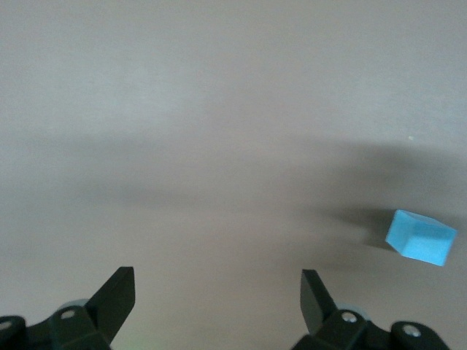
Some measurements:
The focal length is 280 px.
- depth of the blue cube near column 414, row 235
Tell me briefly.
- Maybe 39.9 centimeters.
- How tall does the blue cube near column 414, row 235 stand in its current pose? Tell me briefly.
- Its top is 6.1 centimeters up.
